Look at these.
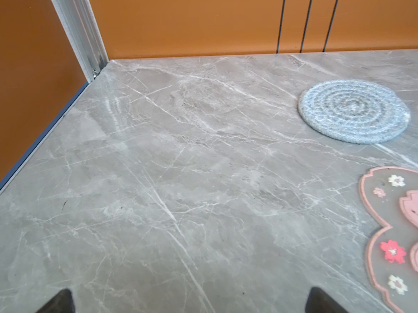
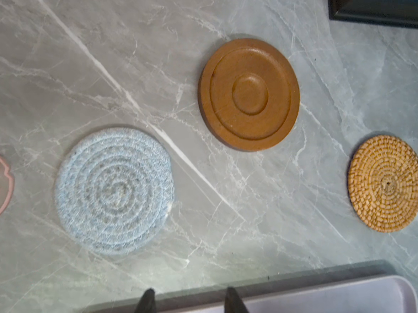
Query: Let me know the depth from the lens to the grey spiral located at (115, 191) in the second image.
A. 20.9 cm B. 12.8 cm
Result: A
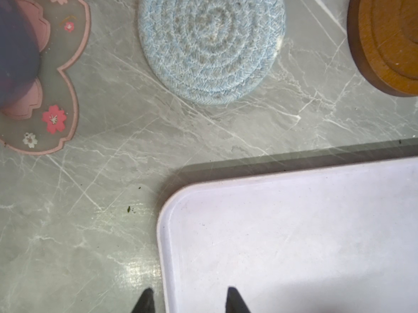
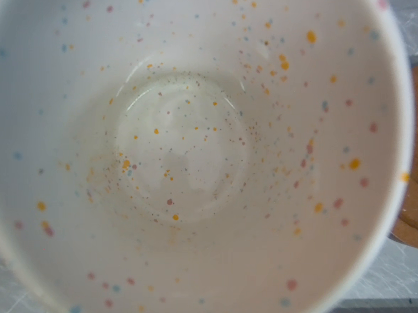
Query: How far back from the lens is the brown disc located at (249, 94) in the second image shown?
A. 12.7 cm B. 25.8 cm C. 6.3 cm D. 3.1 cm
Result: B
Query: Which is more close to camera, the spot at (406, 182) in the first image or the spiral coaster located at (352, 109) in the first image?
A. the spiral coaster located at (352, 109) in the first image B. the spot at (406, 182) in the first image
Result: B
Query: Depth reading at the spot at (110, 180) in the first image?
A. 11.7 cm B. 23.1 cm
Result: B
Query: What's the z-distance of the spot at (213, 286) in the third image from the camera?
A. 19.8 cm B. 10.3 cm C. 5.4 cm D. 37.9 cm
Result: A
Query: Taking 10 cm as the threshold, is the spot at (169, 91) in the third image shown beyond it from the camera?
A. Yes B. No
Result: A
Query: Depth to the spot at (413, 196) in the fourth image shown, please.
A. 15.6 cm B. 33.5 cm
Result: A
